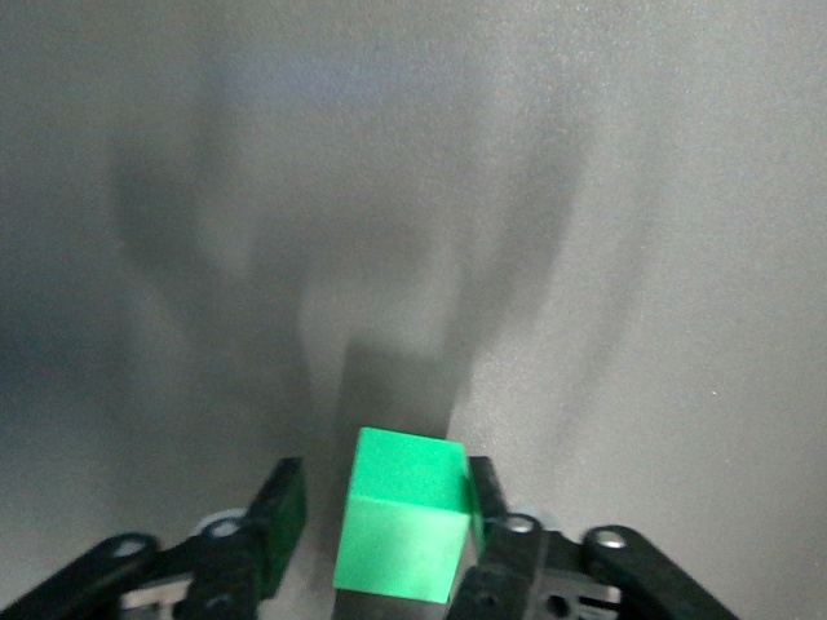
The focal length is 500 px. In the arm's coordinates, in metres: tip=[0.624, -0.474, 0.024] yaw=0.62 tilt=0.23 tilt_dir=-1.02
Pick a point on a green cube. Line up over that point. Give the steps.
Green cube: at (402, 513)
Spot straight below the gripper: (386, 504)
Error right in the picture ~ 0.006 m
Error up in the picture ~ 0.010 m
Picture right, in the arm's axes = (cos(yaw), sin(yaw)) = (cos(0.62), sin(0.62)) = (0.814, 0.581)
Picture up, in the arm's axes = (-sin(yaw), cos(yaw)) = (-0.581, 0.814)
Move = error right * picture right + error up * picture up = 0.006 * (0.814, 0.581) + 0.010 * (-0.581, 0.814) = (-0.001, 0.012) m
Goal = tip + move = (0.624, -0.474) + (-0.001, 0.012) = (0.623, -0.462) m
Distance to move = sqrt((-0.001)**2 + 0.012**2) = 0.012 m
Lined up before moving (within 0.02 m)? 0.012 < 0.02, so yes
